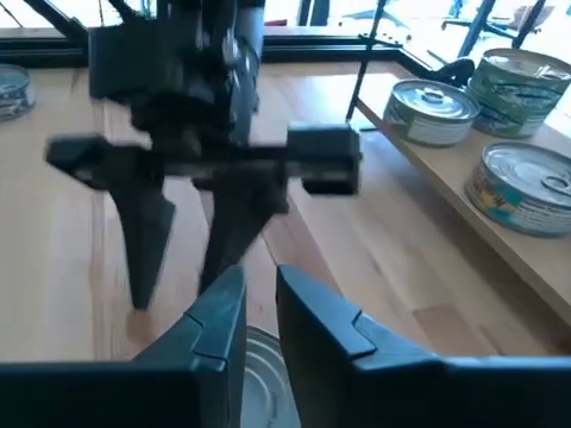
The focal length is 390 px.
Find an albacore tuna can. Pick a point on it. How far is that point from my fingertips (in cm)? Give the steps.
Where the fingertips would meet: at (267, 281), depth ≈ 10.9 cm
Albacore tuna can: at (521, 79), depth ≈ 37.1 cm
Ahead = object depth − fingertip depth = 37.1 − 10.9 = 26.2 cm
Right of the fingertips ≈ 27.2 cm
Down from the fingertips ≈ -15.1 cm
Straight-line distance = √(ahead² + right² + down²) = √(26.2² + 27.2² + (-15.1)²) = 40.7 cm
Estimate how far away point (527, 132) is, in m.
0.402
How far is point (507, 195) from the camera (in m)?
0.290
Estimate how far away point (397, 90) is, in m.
0.390
